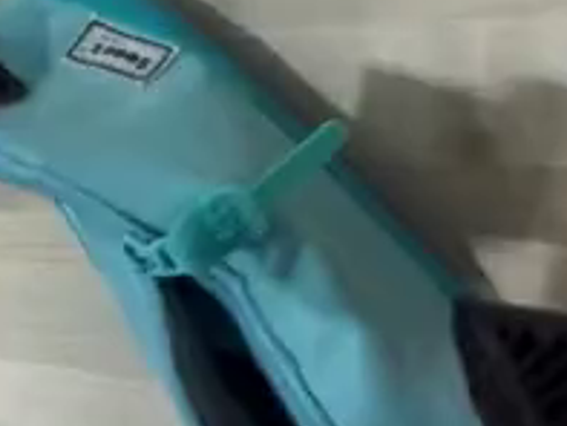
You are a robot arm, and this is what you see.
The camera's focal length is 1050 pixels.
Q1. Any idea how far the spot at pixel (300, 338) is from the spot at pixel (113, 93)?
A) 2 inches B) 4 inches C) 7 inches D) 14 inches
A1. B) 4 inches

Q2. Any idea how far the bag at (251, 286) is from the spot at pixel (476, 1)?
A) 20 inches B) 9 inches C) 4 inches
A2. C) 4 inches

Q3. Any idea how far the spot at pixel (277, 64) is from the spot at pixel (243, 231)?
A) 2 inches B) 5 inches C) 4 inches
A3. C) 4 inches

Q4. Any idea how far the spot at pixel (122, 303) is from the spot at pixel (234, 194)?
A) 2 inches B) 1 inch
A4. A) 2 inches

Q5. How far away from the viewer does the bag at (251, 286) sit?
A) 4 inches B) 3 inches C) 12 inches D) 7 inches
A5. C) 12 inches

